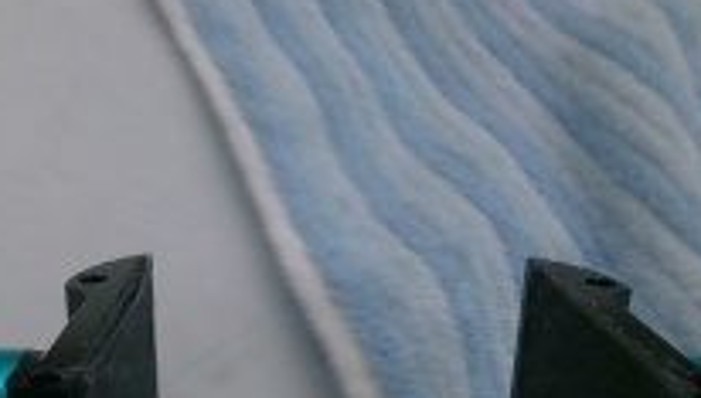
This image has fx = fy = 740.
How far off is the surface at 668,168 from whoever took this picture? About 18.6 cm.
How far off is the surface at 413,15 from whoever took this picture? About 21.1 cm.
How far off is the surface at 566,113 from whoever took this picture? About 19.6 cm.
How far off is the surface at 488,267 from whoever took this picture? About 14.8 cm.
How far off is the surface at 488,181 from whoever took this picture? About 17.2 cm.
